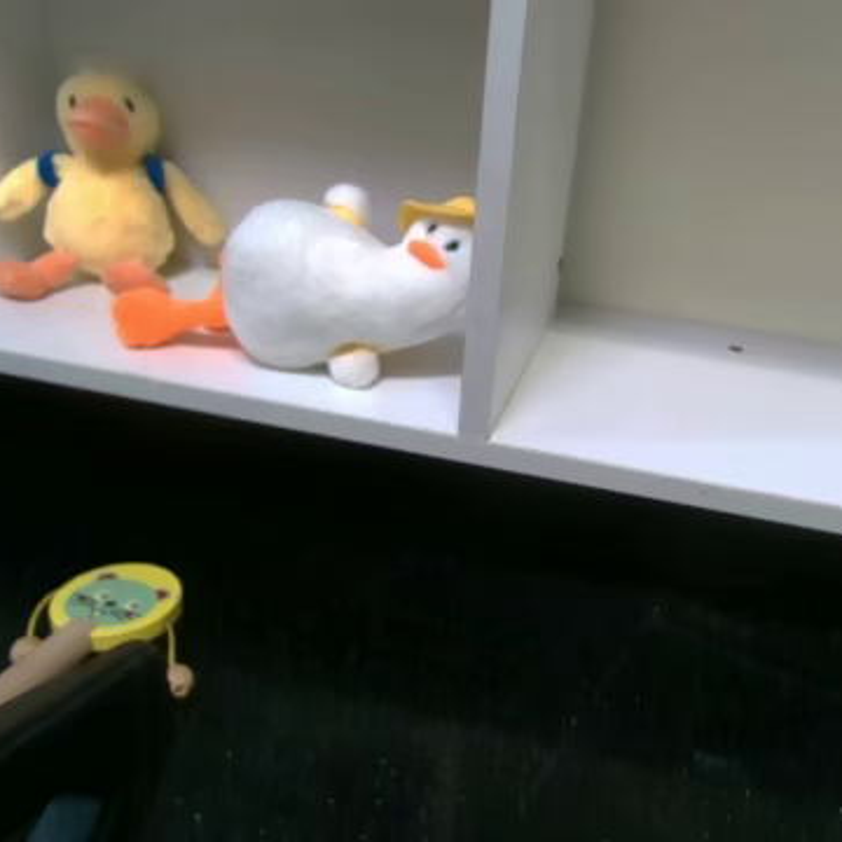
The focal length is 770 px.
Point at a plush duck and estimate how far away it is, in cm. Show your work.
Position in the image: (330, 295)
Edge pixels: (284, 366), (301, 203)
Apparent span = √((301 - 284)² + (366 - 203)²) = 164 px
Physical span ≈ 7.4 cm
Distance = focal length · physical span / apparent span = 770 · 7.4 / 164 = 34.7 cm
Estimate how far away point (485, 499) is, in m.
0.431
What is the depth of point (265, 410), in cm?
33.5
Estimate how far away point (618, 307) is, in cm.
49.4
